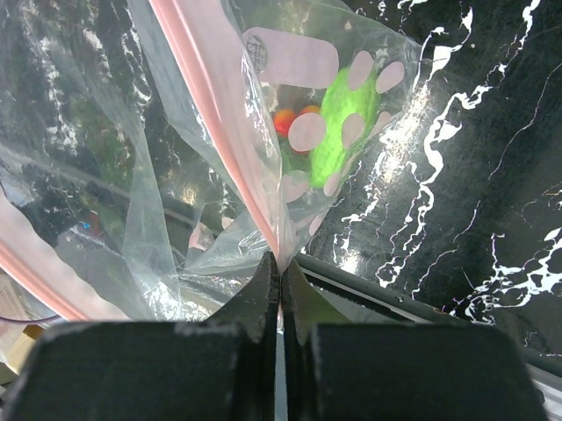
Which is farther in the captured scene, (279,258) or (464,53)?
(464,53)

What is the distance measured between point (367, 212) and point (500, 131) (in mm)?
144

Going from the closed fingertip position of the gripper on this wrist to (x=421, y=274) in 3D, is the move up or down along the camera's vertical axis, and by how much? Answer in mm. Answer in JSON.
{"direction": "down", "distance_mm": 48}

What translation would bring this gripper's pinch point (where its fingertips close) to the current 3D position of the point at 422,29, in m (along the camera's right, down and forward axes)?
(0.111, -0.166, 0.120)

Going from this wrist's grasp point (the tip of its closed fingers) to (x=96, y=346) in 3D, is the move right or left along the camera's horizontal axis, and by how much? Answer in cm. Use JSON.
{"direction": "left", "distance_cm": 1.6}

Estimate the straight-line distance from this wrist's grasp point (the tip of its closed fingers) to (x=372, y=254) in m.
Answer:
0.273

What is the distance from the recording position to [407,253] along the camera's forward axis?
0.381 m

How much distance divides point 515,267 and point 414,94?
8.01 inches

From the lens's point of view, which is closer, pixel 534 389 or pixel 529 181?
pixel 534 389

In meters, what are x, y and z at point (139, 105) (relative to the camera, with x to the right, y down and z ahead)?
(-0.181, -0.135, 0.425)

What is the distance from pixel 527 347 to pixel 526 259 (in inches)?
4.98

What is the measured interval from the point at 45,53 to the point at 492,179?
52.9 cm

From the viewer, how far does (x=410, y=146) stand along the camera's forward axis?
0.320 m

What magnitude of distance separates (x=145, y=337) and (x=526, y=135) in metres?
0.335

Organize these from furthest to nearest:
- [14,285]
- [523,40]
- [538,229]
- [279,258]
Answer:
[14,285]
[538,229]
[523,40]
[279,258]

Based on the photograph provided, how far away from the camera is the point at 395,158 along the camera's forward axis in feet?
1.086

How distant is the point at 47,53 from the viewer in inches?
16.69

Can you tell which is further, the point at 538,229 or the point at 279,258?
the point at 538,229

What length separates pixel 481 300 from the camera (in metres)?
0.377

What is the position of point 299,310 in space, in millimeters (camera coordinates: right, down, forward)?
(4, 24, 85)

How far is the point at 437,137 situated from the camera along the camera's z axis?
12.08 inches

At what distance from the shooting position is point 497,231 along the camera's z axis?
33.1cm

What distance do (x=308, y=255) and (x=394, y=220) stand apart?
12.2cm

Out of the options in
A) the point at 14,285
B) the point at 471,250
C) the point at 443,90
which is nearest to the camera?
the point at 443,90

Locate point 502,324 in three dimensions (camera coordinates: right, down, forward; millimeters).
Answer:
(246, 124, 383)

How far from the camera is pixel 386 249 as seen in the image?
1.276 feet

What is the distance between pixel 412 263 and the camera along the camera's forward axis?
1.267ft
